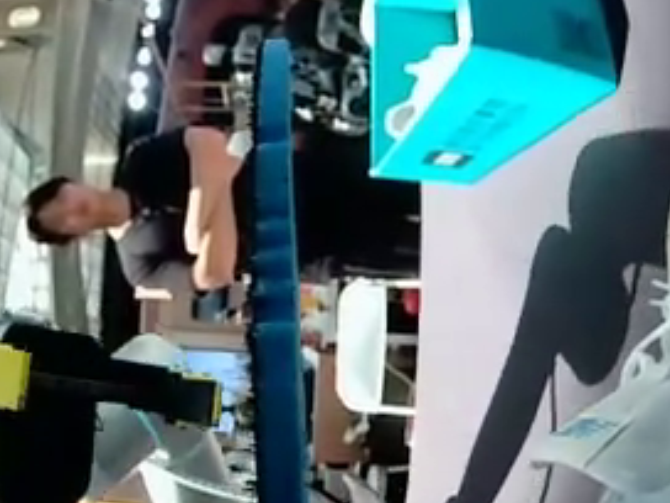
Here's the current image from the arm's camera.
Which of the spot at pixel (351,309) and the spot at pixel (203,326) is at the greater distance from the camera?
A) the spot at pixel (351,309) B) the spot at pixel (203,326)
B
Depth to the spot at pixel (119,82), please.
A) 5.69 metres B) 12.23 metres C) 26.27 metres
A
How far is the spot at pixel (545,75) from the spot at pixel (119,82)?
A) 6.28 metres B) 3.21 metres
A
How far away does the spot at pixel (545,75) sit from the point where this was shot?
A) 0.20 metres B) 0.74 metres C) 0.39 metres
C
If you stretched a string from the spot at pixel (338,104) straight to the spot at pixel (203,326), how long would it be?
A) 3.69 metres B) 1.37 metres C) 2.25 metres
A
